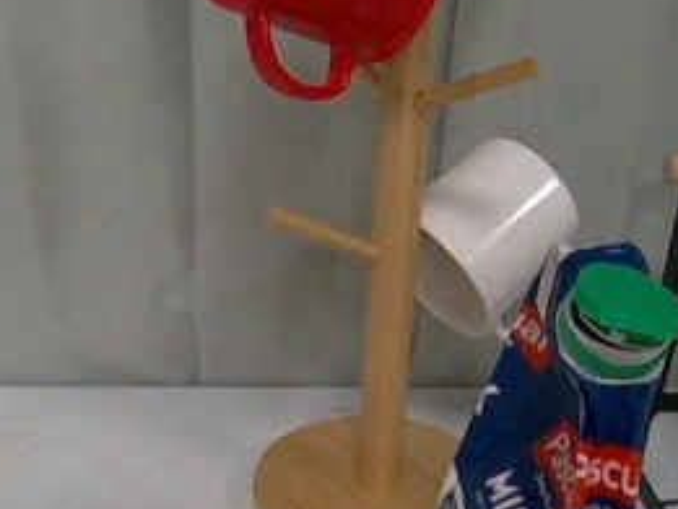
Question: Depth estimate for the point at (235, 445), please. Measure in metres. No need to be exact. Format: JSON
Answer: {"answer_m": 0.57}

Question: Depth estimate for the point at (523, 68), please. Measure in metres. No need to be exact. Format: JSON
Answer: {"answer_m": 0.38}

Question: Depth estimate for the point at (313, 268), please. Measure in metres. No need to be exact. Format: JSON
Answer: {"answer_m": 0.57}

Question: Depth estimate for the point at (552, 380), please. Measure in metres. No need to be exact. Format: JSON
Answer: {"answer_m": 0.32}

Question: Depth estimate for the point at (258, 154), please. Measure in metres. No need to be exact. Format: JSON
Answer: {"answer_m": 0.53}

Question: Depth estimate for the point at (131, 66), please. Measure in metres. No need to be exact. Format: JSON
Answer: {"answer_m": 0.51}

